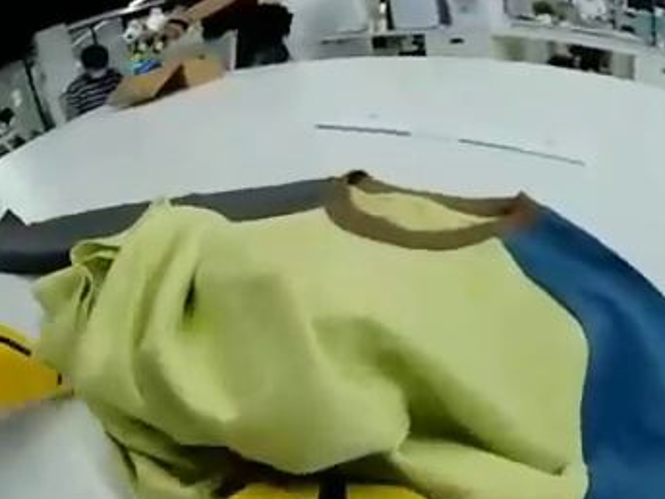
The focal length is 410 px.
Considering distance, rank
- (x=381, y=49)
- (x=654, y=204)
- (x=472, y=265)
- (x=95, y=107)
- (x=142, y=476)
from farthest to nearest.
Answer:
1. (x=381, y=49)
2. (x=95, y=107)
3. (x=654, y=204)
4. (x=472, y=265)
5. (x=142, y=476)

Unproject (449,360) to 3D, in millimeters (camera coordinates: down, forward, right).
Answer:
(30, 106, 32)

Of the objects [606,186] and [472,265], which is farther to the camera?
[606,186]

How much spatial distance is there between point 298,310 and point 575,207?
21.9 cm

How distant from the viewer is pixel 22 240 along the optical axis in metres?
0.335

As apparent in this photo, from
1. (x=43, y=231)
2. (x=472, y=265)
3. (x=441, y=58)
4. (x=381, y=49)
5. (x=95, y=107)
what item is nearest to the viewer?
(x=472, y=265)

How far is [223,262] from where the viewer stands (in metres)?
0.134

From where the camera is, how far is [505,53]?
6.803 ft

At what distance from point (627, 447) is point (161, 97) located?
1313 mm

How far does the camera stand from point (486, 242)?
208 mm

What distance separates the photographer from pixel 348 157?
361 millimetres

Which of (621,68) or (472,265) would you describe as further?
(621,68)

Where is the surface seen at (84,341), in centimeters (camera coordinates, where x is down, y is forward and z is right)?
(3.0, 12.0, -8.5)

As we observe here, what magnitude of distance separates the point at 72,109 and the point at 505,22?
111.74 inches

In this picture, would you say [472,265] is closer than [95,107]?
Yes

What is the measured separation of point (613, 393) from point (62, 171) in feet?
2.456

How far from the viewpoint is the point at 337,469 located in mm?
96

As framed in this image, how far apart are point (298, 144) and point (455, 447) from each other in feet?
1.195

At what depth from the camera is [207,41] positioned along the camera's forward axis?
1336mm

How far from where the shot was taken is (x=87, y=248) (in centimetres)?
17.8

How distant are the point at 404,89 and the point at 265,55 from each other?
3.428 ft

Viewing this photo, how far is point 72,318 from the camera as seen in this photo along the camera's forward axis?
0.520ft

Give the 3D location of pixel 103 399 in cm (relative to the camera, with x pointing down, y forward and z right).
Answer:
(4.7, 11.1, -7.4)
